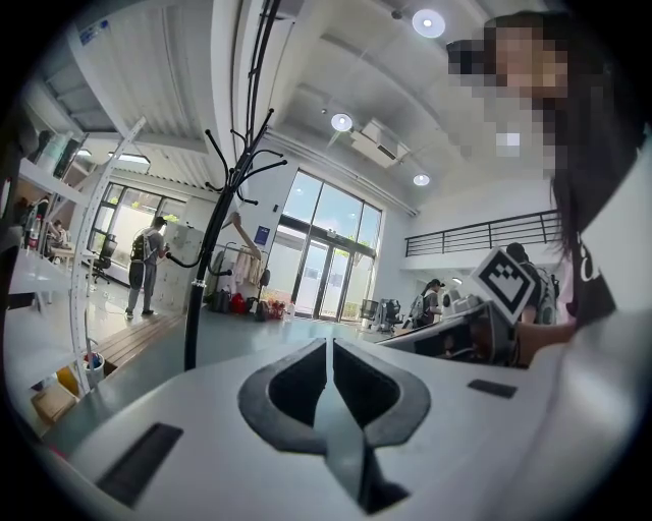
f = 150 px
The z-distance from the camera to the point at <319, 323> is 13.8 ft.
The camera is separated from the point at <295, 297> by 13.7 ft.
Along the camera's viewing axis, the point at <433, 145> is 11.3 ft out.
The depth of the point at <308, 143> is 13.1 ft.
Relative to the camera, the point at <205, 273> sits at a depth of 1.6 ft.
